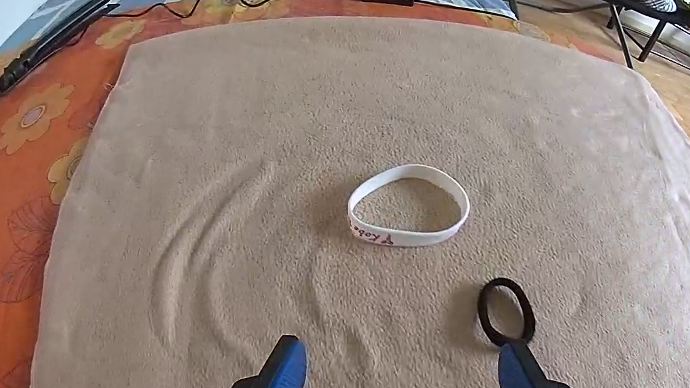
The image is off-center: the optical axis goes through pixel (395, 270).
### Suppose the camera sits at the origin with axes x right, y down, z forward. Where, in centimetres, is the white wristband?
(-1.8, -0.8, 20.8)

